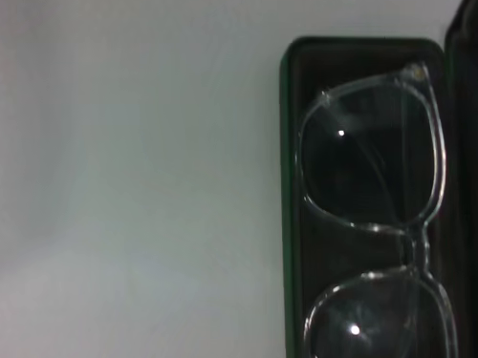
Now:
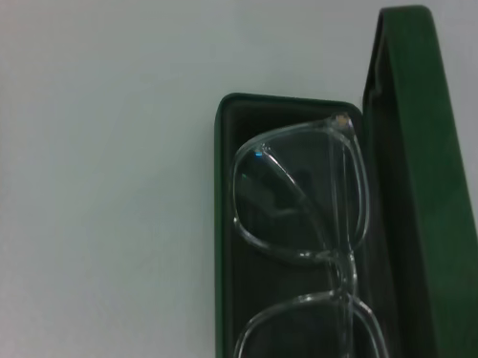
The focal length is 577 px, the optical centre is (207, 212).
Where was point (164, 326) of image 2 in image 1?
[232, 156]
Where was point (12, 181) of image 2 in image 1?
[81, 17]
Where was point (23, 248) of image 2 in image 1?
[98, 85]
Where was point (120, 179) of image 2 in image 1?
[185, 12]
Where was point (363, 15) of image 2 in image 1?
out of view
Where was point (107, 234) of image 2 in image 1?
[175, 69]
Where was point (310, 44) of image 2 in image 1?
out of view
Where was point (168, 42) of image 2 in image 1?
out of view
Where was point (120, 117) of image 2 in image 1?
out of view
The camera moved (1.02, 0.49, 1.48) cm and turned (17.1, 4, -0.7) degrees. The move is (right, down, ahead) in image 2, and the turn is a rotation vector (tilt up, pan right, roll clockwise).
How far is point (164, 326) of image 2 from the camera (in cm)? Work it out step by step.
Match in image 1: (232, 156)
Lens distortion: small
With the camera's turn undone = (232, 156) rotated by (-17.1, -4, 0.7) degrees = (191, 330)
Disparity in x = 191 - 164 = 27 px
Pixels from centre = 191 - 207 = -16 px
Depth = (focal length * move right - pixels from centre * move ahead) / disparity = (577 * 1.02 - (-16) * 1.48) / 27 = (588.54 - (-23.68)) / 27 = 612.22 / 27 = 22.7 cm
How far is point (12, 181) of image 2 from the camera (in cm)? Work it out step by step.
Match in image 1: (81, 17)
Lens distortion: small
With the camera's turn undone = (81, 17) rotated by (-17.1, -4, 0.7) degrees = (47, 193)
Disparity in x = 47 - 12 = 35 px
Pixels from centre = 47 - 207 = -160 px
Depth = (focal length * move right - pixels from centre * move ahead) / disparity = (577 * 1.02 - (-160) * 1.48) / 35 = (588.54 - (-236.8)) / 35 = 825.34 / 35 = 23.6 cm
